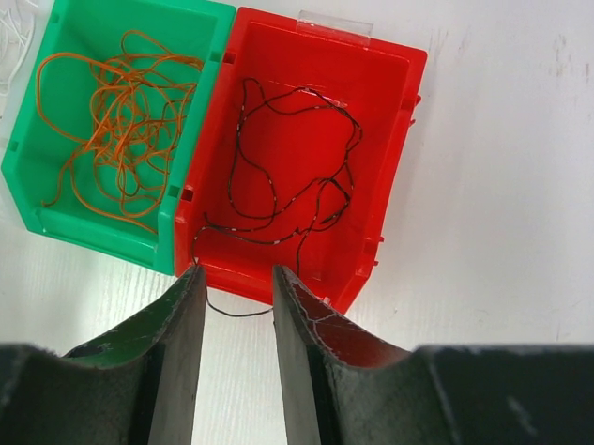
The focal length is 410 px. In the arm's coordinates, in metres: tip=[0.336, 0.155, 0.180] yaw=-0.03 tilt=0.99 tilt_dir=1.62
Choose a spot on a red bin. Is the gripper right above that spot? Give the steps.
Red bin: pixel (399, 141)
Where the gripper would land: (259, 270)
Error right in the picture ≈ 0.086 m
Error up in the picture ≈ 0.077 m
Picture right, in the arm's axes = (cos(yaw), sin(yaw)) = (cos(-0.03), sin(-0.03)) = (1.000, -0.030)
Picture up, in the arm's axes = (-sin(yaw), cos(yaw)) = (0.030, 1.000)
Move = error right × picture right + error up × picture up = 0.086 × (1.000, -0.030) + 0.077 × (0.030, 1.000) = (0.088, 0.074) m
Target = tip + move = (0.336, 0.155) + (0.088, 0.074) = (0.424, 0.229) m
Length of the move = √(0.088² + 0.074²) = 0.115 m
Lined up (within 0.02 m)? 0.115 ≥ 0.02, so no
